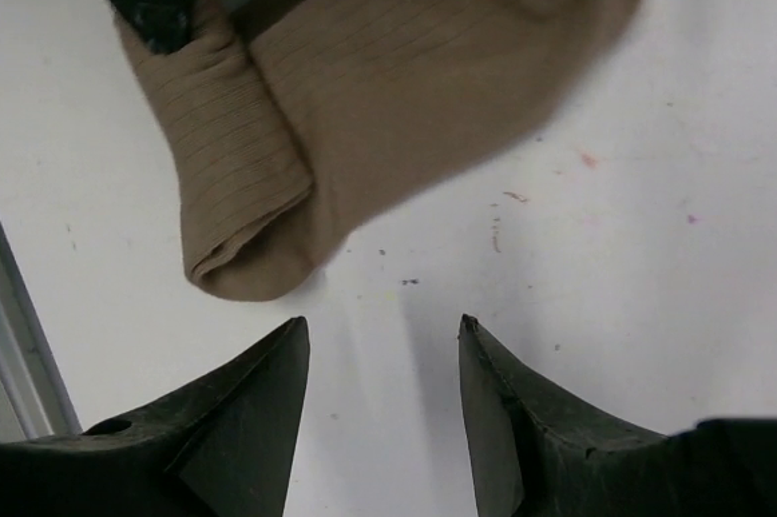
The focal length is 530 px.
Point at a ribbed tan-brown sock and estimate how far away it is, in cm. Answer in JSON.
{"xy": [423, 60], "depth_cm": 17.3}
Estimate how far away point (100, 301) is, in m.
0.237
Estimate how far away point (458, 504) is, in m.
0.242
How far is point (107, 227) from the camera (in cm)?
22.3
